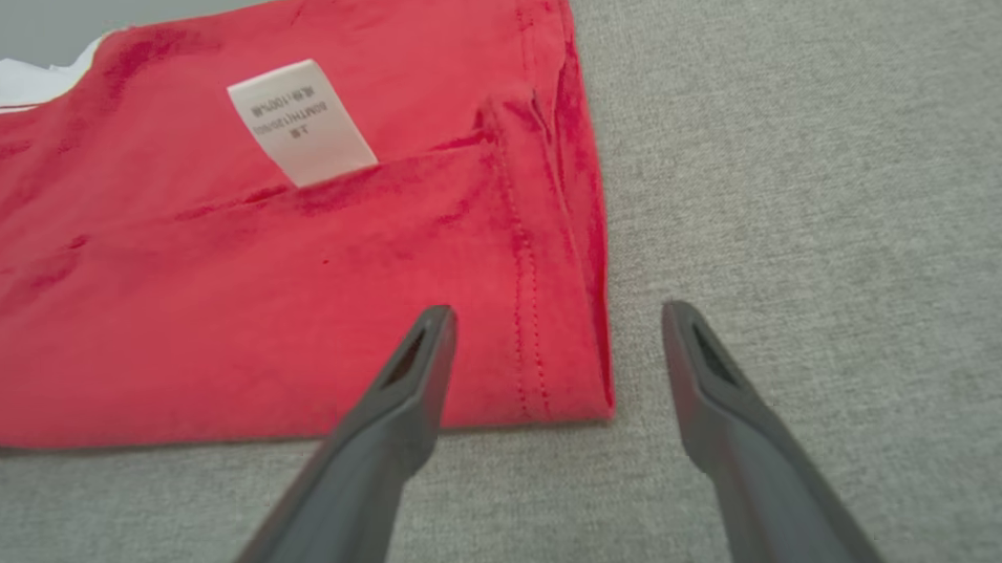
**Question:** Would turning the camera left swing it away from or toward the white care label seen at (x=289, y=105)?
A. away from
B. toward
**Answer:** B

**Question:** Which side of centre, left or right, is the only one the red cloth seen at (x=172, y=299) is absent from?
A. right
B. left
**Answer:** A

